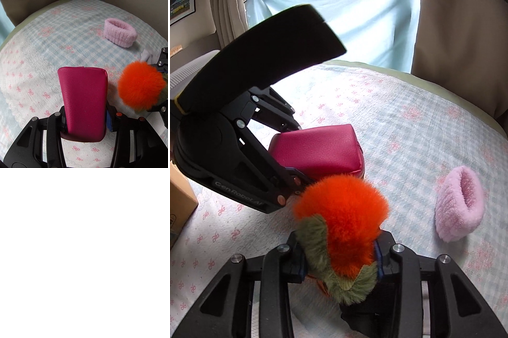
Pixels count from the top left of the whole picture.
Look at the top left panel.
**Of pixel (64, 142) and the magenta leather pouch at (84, 98), which sits deeper in the scene? Tell me briefly.**
Pixel (64, 142) is deeper.

**Of pixel (43, 70) and pixel (102, 101), which sits deeper in the scene? Tell me briefly.**
Pixel (43, 70) is deeper.

**Of pixel (102, 71) and pixel (33, 126), which sits deeper in the scene? Tell me briefly.**
Pixel (102, 71) is deeper.

**Can you tell how far pixel (65, 93) is from the camera? Roughly is fine. Tell me briefly.**
The depth is 3 inches.

**i need the depth for pixel (80, 84)
Roughly is fine. Tell me briefly.**
Around 3 inches.

